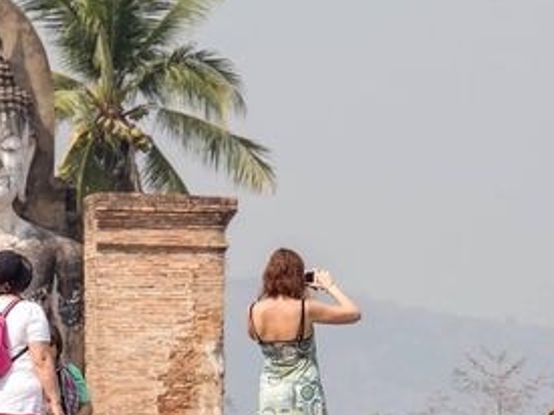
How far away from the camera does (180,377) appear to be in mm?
36732

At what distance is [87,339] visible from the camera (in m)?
36.6

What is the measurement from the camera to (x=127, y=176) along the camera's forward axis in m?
45.3

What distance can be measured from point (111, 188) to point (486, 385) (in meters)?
25.3

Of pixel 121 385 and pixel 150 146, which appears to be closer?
pixel 121 385

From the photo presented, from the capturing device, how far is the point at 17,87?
3758cm

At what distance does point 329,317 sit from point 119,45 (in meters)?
28.6

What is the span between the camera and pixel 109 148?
45.4 meters

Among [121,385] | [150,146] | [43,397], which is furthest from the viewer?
[150,146]

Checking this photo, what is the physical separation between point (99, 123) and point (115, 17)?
1.35m

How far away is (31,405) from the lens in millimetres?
16551

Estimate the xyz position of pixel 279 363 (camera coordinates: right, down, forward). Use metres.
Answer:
(0.01, 0.68, 17.74)

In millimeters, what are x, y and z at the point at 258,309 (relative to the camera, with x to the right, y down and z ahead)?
(-79, 441, 17676)

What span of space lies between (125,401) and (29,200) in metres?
2.38

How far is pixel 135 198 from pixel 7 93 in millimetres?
1619

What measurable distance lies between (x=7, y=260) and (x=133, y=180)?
2825 centimetres

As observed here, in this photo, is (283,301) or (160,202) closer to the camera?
(283,301)

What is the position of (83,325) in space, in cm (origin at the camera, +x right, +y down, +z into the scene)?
(-173, 105, 3643)

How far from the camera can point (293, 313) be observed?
17633mm

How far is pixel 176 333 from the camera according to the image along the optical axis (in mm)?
36796

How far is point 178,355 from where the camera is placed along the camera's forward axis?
1447 inches

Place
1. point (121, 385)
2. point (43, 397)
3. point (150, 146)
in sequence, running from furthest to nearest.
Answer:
point (150, 146)
point (121, 385)
point (43, 397)
